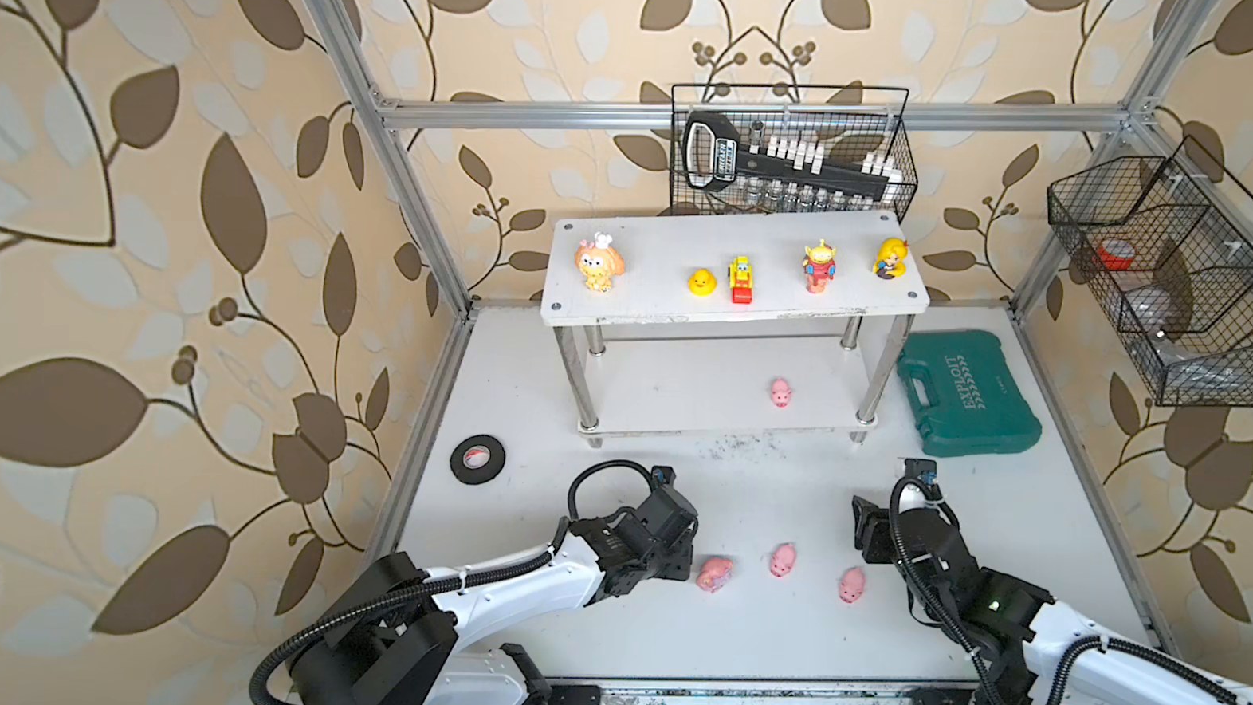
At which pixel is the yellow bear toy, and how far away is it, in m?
(890, 262), 0.761 m
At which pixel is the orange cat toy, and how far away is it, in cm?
(598, 264), 72.2 cm
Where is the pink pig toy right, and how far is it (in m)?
(780, 393), 0.976 m
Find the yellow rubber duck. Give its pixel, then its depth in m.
(702, 281), 0.739 m
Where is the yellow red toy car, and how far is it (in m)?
(740, 270), 0.750 m
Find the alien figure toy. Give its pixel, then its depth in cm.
(819, 265), 71.7 cm
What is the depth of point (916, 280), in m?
0.776
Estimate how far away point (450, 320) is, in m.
1.247
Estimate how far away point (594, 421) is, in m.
0.960
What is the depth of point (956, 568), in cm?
60.9
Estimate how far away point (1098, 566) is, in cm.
88.2
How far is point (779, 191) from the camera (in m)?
0.893
